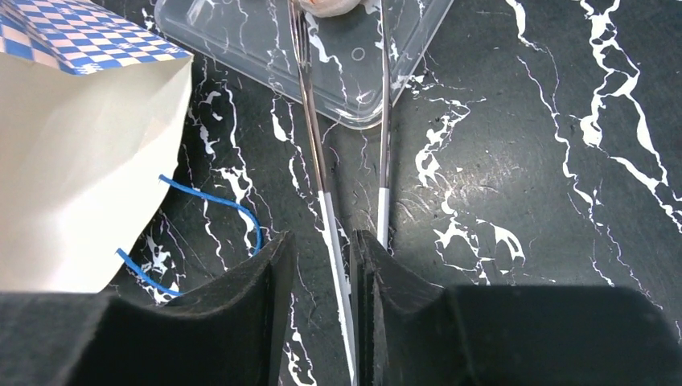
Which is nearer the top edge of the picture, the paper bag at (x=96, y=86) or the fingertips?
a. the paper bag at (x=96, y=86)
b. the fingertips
a. the paper bag at (x=96, y=86)
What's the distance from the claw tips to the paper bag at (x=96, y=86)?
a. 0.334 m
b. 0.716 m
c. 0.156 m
a. 0.334 m
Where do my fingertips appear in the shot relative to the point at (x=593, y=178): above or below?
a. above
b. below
b. below
